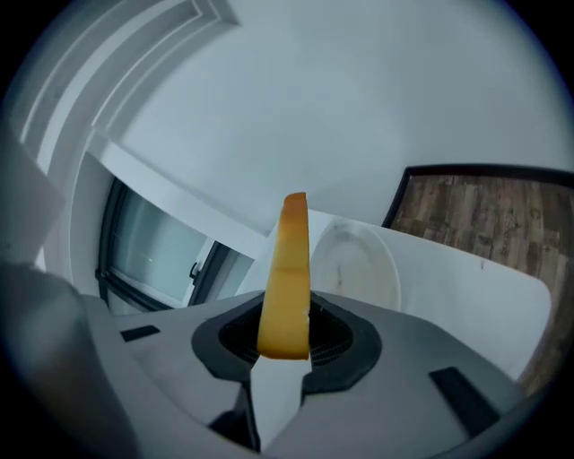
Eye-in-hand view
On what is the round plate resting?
The round plate is resting on the white table.

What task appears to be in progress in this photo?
The gripper appears to be holding a yellow-orange, wedge-like item above a white table with a plate on it.

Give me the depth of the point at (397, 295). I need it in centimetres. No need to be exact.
11 cm

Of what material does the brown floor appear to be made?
Wood or wood-look planks

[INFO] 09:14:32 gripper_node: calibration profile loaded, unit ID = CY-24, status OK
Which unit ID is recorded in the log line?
CY-24

